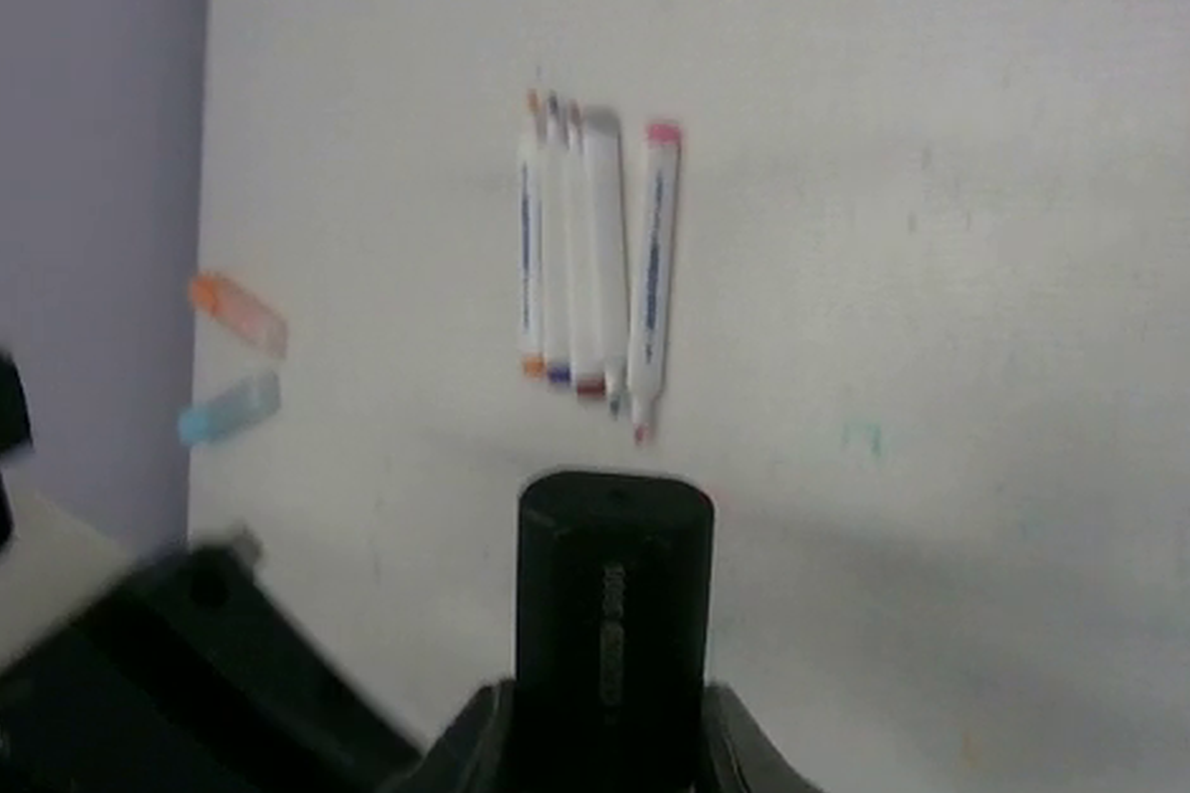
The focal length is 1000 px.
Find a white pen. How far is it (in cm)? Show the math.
Location: (651, 300)
Opposite edges: (641, 442), (663, 123)
Apparent size = sqrt((663 - 641)^2 + (442 - 123)^2) = 320 px
Actual size: about 11.2 cm
Depth = focal length * actual size / apparent size = 1000 * 11.2 / 320 = 35.0 cm
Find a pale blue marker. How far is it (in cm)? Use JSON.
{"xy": [251, 401], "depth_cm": 59.4}
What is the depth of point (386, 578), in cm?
50.6
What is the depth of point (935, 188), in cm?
27.8
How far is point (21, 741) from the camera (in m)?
0.17
